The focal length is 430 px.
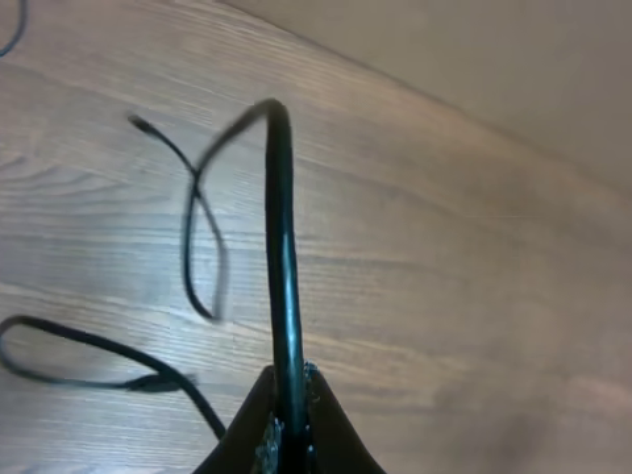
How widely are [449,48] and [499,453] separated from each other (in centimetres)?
58.6

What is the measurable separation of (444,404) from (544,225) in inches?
14.16

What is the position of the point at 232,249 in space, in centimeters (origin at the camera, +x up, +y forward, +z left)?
(-1.4, 49.5, 9.8)

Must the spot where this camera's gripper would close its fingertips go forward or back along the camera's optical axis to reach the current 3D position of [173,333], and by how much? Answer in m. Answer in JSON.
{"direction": "forward", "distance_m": 0.360}

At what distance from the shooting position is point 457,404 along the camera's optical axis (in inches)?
24.54

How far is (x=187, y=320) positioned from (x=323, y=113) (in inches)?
12.39

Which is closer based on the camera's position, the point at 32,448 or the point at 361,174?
the point at 32,448

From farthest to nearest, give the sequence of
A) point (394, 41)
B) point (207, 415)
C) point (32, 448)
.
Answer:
1. point (394, 41)
2. point (207, 415)
3. point (32, 448)

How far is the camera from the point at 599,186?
32.84 inches

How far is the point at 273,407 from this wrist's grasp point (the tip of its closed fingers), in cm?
2.2

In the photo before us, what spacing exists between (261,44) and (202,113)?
0.127 meters

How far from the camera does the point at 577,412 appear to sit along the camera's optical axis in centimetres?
74.0

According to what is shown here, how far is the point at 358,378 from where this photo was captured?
55.4cm

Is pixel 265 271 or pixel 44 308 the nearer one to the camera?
pixel 44 308

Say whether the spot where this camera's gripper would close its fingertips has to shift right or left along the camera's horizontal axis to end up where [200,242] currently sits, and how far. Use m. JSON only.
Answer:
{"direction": "left", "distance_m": 0.125}

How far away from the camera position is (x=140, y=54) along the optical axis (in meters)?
0.469

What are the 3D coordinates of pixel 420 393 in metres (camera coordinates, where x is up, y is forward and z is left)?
(-0.215, 0.595, -0.144)

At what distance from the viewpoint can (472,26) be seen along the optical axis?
509 millimetres

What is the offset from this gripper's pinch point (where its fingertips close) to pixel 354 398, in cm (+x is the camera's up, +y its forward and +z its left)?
(-17.2, 45.3, -5.4)

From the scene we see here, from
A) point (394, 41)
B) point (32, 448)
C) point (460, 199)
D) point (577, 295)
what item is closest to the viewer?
point (32, 448)

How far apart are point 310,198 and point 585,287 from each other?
0.562 m

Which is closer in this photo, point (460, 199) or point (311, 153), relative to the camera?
point (311, 153)

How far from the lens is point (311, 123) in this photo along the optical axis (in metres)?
0.560

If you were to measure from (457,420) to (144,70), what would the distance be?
619 mm

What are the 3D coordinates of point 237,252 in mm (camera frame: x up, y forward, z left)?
(-18, 497, 92)

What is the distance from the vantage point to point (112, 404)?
0.422 metres

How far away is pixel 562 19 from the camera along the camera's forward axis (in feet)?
1.581
